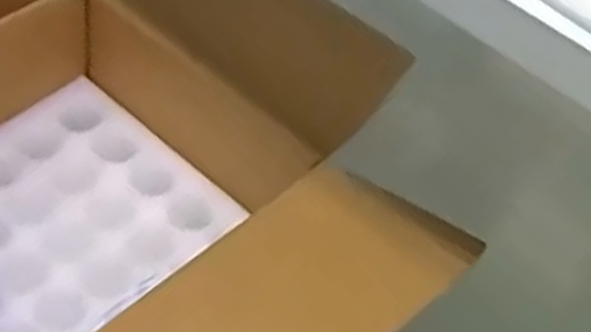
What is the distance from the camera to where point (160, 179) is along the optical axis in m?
0.87

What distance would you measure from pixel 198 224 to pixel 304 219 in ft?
0.64

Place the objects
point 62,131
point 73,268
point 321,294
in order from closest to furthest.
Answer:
point 321,294
point 73,268
point 62,131

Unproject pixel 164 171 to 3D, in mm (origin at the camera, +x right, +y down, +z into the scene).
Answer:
(-118, 5, 874)

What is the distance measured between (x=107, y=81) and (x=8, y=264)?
23.5 centimetres

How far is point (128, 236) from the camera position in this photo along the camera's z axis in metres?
0.82

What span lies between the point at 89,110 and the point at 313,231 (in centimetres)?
33.8

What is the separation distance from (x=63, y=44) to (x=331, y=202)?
0.34 m

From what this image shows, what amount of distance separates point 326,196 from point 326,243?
1.67 inches

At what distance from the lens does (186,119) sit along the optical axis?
0.95 meters

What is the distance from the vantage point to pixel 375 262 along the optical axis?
0.64m

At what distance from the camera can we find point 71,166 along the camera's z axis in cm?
87.1

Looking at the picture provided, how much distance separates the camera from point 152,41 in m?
0.92

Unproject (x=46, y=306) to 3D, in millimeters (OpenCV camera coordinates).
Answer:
(-198, 113, 765)

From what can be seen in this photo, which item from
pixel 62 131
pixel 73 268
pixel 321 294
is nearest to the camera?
pixel 321 294

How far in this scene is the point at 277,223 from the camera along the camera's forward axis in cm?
66.9

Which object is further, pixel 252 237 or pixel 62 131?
pixel 62 131

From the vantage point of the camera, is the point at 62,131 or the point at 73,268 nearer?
the point at 73,268

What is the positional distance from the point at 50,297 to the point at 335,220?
0.26m

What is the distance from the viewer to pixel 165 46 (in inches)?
36.24

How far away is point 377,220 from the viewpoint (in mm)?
671

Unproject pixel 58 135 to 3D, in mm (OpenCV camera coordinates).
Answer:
(-219, -29, 889)
